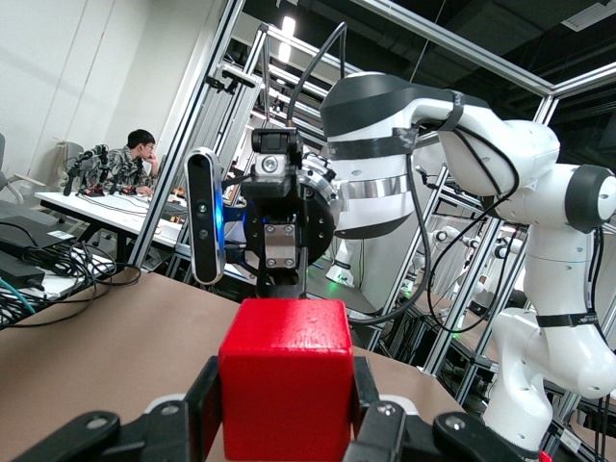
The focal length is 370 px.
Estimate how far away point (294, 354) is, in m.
0.133
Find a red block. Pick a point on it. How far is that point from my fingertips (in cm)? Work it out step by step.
Where the fingertips would meet: pixel (287, 376), depth: about 16.4 cm
Red block: pixel (285, 356), depth: about 13.3 cm
Ahead = object depth - fingertip depth = 13.3 - 16.4 = -3.1 cm
Right of the fingertips: about 0.1 cm
Down from the fingertips: about -1.9 cm
Total distance = sqrt(ahead^2 + right^2 + down^2) = sqrt((-3.1)^2 + 0.1^2 + (-1.9)^2) = 3.6 cm
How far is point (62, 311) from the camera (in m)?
0.870
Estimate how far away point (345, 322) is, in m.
0.155
